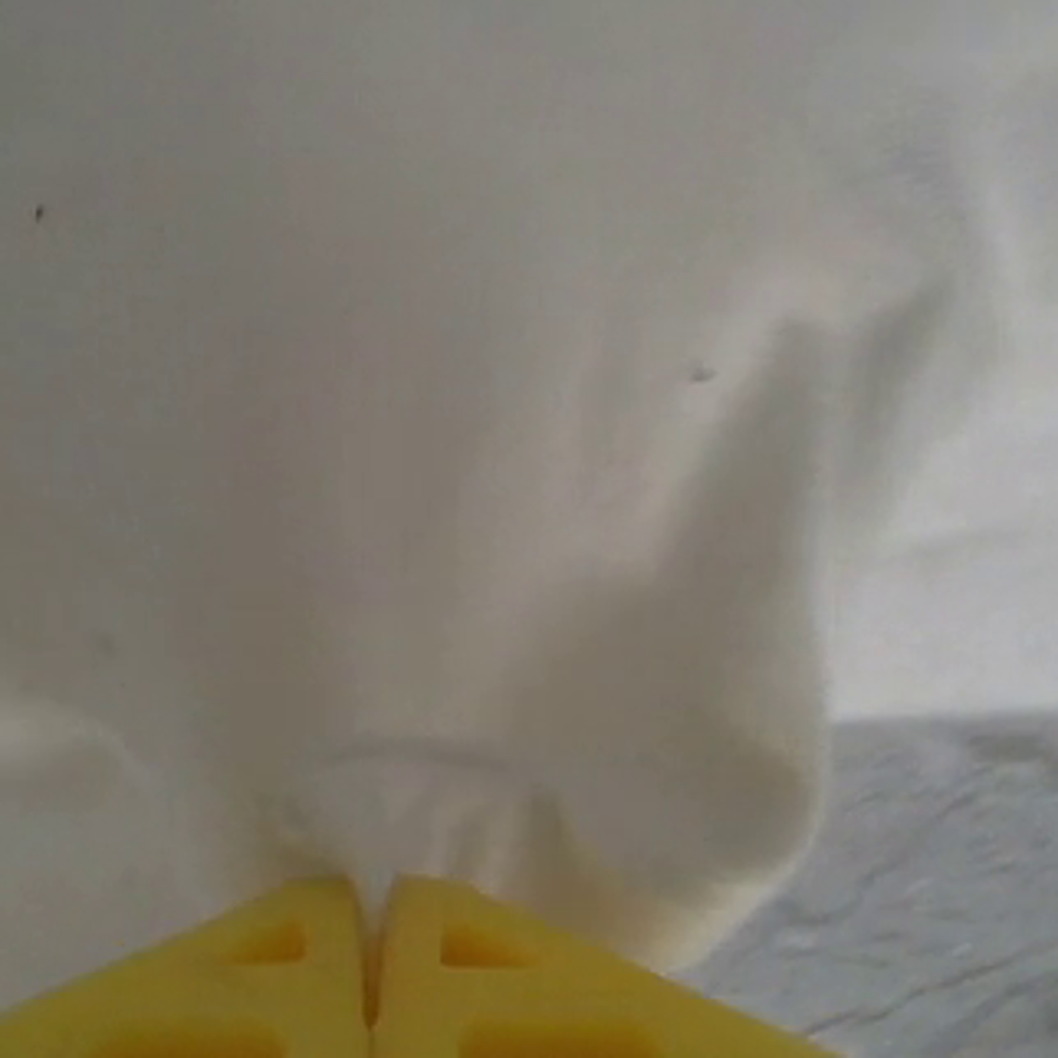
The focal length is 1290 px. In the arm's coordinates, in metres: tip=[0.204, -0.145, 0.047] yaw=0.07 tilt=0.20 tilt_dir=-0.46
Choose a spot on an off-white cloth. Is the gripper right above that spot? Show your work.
Off-white cloth: pixel (113, 307)
Where the gripper would land: (307, 664)
Gap right in the image ≈ -0.015 m
Gap up in the image ≈ 0.036 m
Image right, in the arm's axes = (cos(yaw), sin(yaw)) = (cos(0.07), sin(0.07)) = (0.998, 0.070)
Image up, in the arm's axes = (-sin(yaw), cos(yaw)) = (-0.070, 0.998)
Move = gap right × image right + gap up × image up = -0.015 × (0.998, 0.070) + 0.036 × (-0.070, 0.998) = (-0.017, 0.035) m
New position = tip + move = (0.204, -0.145) + (-0.017, 0.035) = (0.187, -0.110) m
Length of the move = √((-0.017)² + 0.035²) = 0.039 m
Lined up (within 0.02 m)? 0.039 ≥ 0.02, so no
